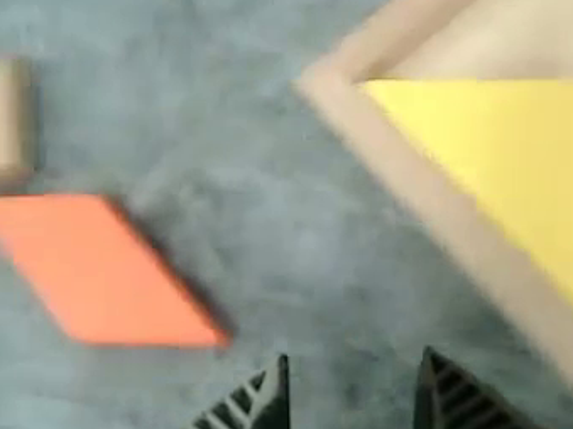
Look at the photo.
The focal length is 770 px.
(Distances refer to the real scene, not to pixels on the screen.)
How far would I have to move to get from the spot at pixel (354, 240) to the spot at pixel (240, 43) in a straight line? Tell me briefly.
Around 0.050 m, point to point.

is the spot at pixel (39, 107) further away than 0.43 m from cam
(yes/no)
no

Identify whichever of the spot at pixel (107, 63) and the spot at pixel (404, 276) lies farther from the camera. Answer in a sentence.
The more distant is the spot at pixel (107, 63).

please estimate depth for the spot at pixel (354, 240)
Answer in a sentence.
That's 0.151 m.

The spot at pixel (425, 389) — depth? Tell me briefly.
0.114 m, roughly.

